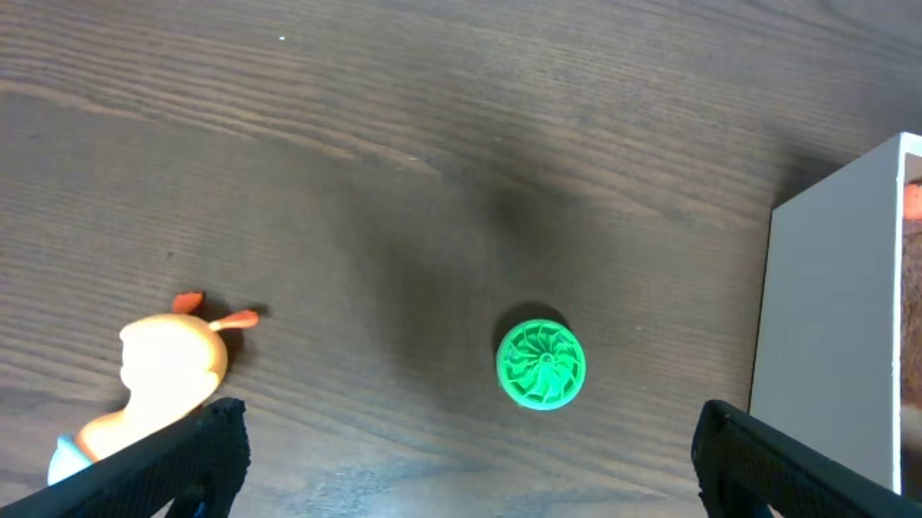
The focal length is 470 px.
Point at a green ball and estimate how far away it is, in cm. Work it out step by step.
Location: (543, 364)
Opposite edges: (540, 320), (540, 410)
Apparent size = 410 − 320 = 90 px
Real size ≈ 5.1 cm
Distance from the camera = focal length × real size ÷ apparent size = 470 × 5.1 ÷ 90 = 26.6 cm
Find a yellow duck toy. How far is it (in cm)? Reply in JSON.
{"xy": [166, 376], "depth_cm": 24.9}
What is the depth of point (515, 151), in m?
0.343
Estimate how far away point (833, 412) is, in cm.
22.6
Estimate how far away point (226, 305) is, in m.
0.295
